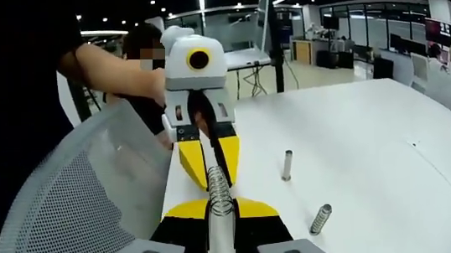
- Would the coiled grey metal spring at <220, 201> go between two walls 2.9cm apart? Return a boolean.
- true
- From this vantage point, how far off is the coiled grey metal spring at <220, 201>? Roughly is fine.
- 12cm
